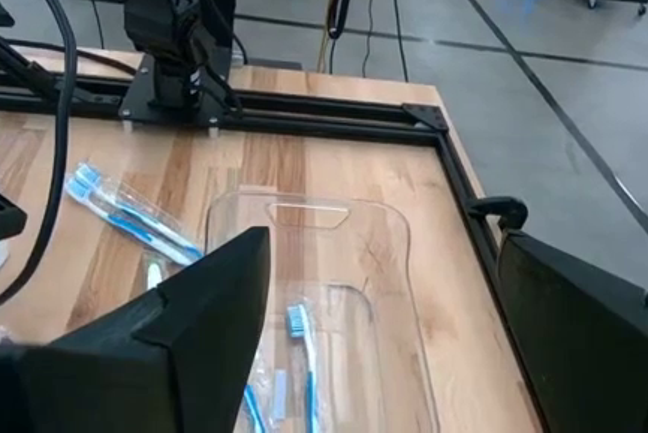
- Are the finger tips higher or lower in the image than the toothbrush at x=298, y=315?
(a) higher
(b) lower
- (a)
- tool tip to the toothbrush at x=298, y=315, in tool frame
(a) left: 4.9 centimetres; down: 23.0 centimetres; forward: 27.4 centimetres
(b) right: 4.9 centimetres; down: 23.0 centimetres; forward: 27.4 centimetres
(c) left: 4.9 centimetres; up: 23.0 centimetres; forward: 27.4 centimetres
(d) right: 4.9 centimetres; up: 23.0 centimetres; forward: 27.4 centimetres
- (a)
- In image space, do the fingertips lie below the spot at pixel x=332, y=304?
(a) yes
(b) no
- (b)
